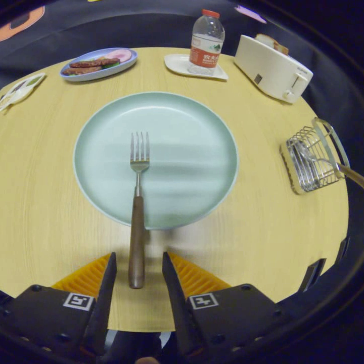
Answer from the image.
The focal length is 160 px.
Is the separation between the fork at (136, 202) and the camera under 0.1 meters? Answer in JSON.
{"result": false}
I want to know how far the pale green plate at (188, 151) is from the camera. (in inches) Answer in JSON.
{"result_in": 8.5}
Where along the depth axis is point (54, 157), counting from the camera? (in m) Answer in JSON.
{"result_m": 0.186}
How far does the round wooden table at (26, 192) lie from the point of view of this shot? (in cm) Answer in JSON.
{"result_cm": 16.0}
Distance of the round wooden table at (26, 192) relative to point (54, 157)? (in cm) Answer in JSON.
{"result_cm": 8.0}
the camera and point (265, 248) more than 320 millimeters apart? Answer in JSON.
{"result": false}
